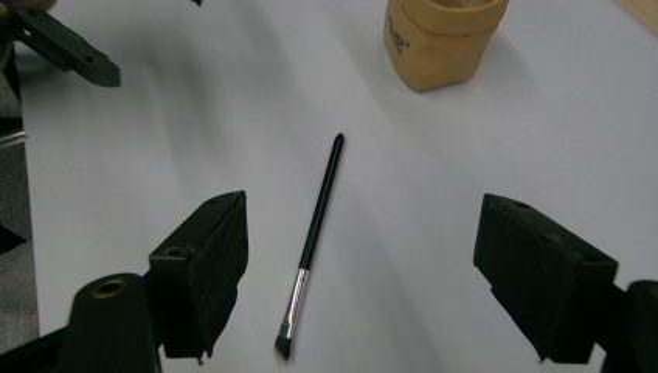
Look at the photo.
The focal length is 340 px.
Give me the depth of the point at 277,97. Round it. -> About 27 cm.
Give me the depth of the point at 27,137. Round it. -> About 27 cm.
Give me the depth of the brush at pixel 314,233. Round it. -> About 22 cm.
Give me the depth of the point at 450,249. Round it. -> About 21 cm.
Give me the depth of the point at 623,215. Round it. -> About 22 cm.
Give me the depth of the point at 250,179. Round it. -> About 25 cm.
